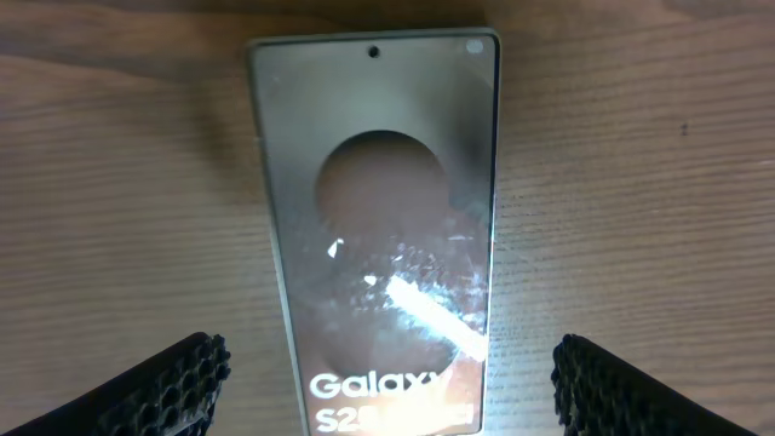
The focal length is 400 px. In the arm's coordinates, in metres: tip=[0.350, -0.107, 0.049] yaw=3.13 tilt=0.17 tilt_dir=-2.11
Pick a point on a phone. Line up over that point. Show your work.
Phone: pixel (377, 218)
Going straight down, the gripper lands at: (376, 269)
Offset right in the picture ≈ 0.000 m
Offset up in the picture ≈ 0.020 m
Picture right, in the arm's axes = (cos(yaw), sin(yaw)) = (cos(3.13), sin(3.13)) = (-1.000, 0.012)
Picture up, in the arm's axes = (-sin(yaw), cos(yaw)) = (-0.012, -1.000)
Move = offset right · picture right + offset up · picture up = 0.000 · (-1.000, 0.012) + 0.020 · (-0.012, -1.000) = (0.000, -0.020) m
New position = tip + move = (0.350, -0.107) + (0.000, -0.020) = (0.350, -0.127) m
Distance to move = √(0.000² + (-0.020)²) = 0.02000 m
Already lined up (within 0.02 m)? 0.02000 ≥ 0.02, so no
